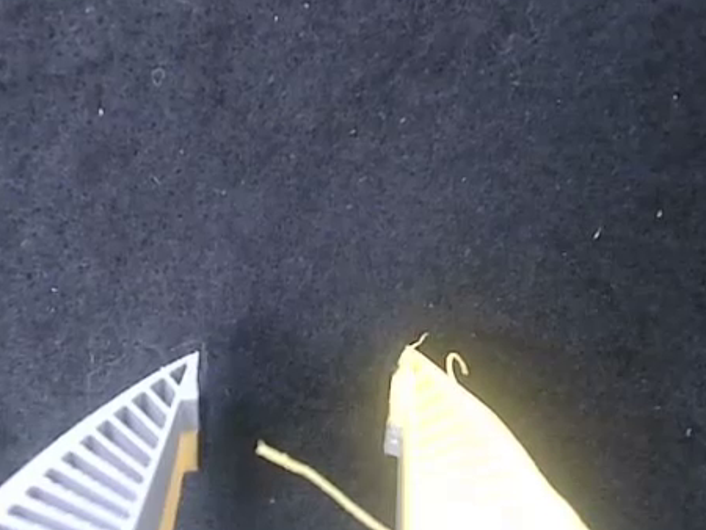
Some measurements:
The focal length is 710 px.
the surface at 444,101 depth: 5.8 in.
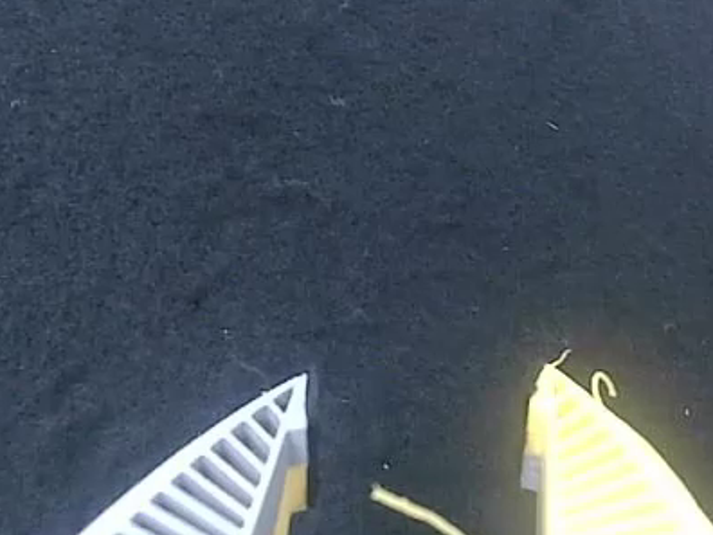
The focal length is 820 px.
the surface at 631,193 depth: 9.7 in.
